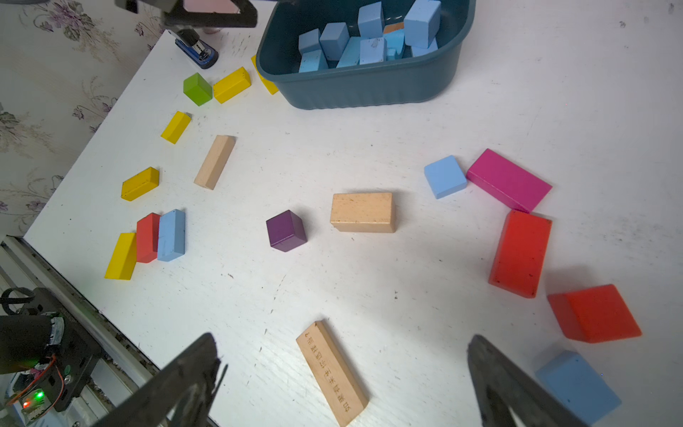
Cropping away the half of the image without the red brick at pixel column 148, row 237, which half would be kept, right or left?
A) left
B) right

A) left

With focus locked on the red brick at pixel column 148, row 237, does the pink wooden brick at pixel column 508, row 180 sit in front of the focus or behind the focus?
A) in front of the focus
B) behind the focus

A) in front of the focus

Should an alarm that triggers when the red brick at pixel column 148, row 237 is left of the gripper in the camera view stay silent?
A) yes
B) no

B) no

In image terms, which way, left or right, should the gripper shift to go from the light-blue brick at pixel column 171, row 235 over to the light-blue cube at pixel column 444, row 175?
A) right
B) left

A) right

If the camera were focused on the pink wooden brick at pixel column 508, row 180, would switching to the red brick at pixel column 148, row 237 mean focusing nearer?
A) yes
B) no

B) no

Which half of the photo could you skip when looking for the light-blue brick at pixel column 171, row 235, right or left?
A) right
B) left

A) right

